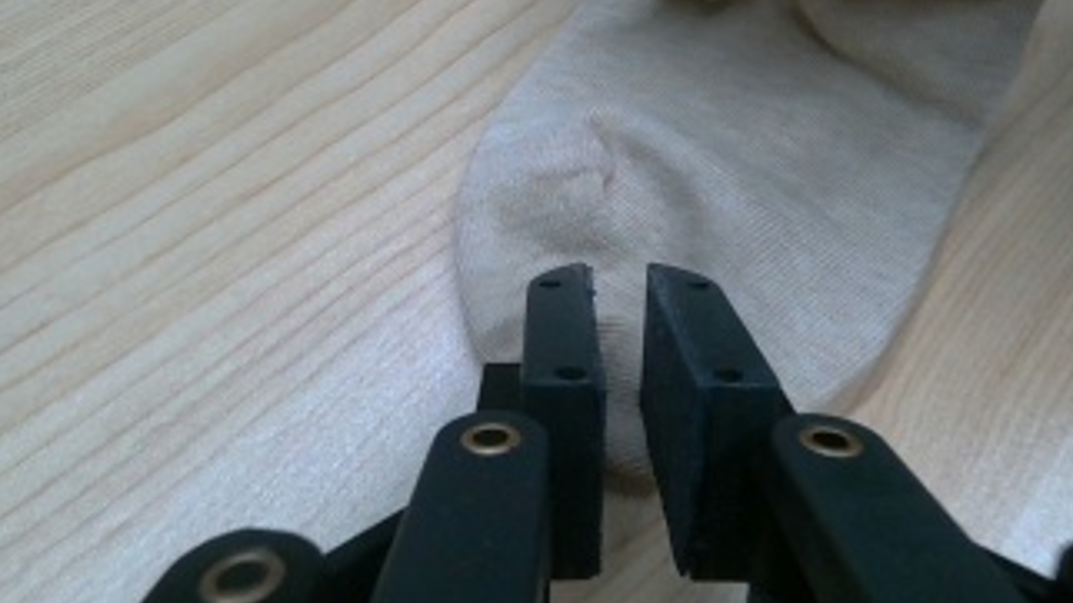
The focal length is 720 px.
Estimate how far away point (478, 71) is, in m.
0.147
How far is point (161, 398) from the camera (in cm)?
11.1
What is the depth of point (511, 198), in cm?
11.0
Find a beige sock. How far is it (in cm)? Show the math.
Position in the image: (734, 138)
Opposite edges: (545, 54), (941, 230)
Span in the image = sqrt((941 - 545)^2 + (230 - 54)^2) = 433 px
True span: about 7.7 cm
Depth = focal length * true span / span in the image = 720 * 7.7 / 433 = 12.8 cm
